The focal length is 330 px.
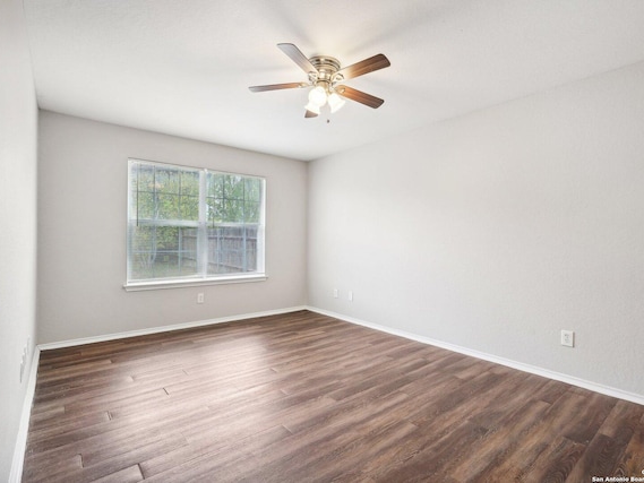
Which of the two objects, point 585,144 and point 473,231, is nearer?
point 585,144

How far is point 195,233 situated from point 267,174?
139cm

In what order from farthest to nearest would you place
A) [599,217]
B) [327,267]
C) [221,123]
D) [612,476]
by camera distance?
[327,267] → [221,123] → [599,217] → [612,476]

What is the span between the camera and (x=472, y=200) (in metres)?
3.35

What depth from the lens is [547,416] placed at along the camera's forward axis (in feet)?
7.14

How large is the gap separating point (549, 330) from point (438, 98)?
2257 millimetres

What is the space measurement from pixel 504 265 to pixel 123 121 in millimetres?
4238

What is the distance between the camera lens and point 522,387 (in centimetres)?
261

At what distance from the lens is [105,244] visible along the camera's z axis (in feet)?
12.4

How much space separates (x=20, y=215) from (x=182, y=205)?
2314mm

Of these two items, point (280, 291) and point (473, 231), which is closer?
point (473, 231)

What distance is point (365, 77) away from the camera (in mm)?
2655

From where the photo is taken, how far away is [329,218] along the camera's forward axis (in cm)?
506

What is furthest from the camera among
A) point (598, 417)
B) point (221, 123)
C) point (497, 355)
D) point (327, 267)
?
point (327, 267)

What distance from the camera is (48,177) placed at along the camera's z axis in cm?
344

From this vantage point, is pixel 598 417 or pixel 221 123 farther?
pixel 221 123

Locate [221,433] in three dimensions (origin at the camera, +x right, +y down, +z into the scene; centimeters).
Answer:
(-60, 115, 200)

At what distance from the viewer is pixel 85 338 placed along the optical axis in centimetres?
363

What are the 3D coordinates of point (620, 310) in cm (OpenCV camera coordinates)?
(224, 52, 245)

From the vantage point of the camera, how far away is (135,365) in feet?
9.92

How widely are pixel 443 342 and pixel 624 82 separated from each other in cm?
271

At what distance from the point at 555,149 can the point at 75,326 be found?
496 cm

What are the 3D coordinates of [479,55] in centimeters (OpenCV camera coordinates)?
(111, -131, 233)
